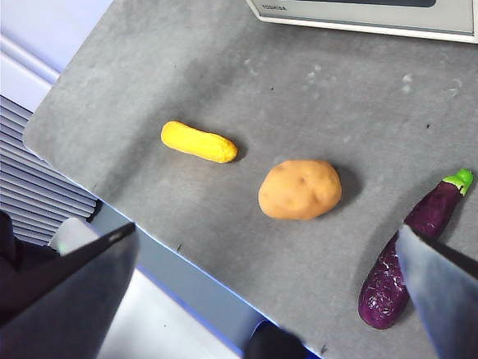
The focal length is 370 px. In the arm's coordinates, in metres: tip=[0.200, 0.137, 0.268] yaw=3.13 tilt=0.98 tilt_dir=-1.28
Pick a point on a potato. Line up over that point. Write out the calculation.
Potato: at (300, 188)
Spot straight below the gripper: (375, 321)
Gap right in the image ≈ -0.051 m
Gap up in the image ≈ 0.119 m
Image right, in the arm's axes = (cos(yaw), sin(yaw)) = (cos(3.13), sin(3.13)) = (-1.000, 0.012)
Image up, in the arm's axes = (-sin(yaw), cos(yaw)) = (-0.012, -1.000)
Move = gap right × image right + gap up × image up = -0.051 × (-1.000, 0.012) + 0.119 × (-0.012, -1.000) = (0.050, -0.120) m
Goal = tip + move = (0.200, 0.137) + (0.050, -0.120) = (0.250, 0.017) m
Distance to move = √(0.050² + (-0.120)²) = 0.130 m
Lined up to begin with (within 0.02 m)? 0.130 ≥ 0.02, so no
